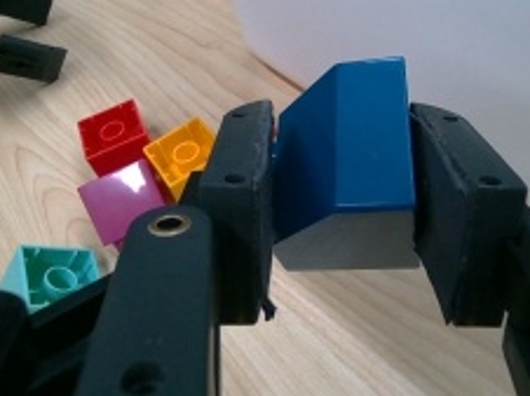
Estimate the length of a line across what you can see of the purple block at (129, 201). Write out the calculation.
Actual size ~ 3.1 cm
Opposite edges: (91, 219), (157, 188)
Size in the image = sqrt((157 - 91)**2 + (219 - 188)**2) = 73 px
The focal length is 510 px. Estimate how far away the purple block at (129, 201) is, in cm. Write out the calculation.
Distance = focal length * actual size / size in the image = 510 * 3.1 / 73 = 21.7 cm
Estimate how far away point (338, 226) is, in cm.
9.0
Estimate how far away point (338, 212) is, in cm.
8.6
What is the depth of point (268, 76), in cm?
30.5
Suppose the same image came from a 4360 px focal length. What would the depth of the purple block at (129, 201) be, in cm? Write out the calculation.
Distance = focal length * actual size / size in the image = 4360 * 3.1 / 73 = 185.2 cm
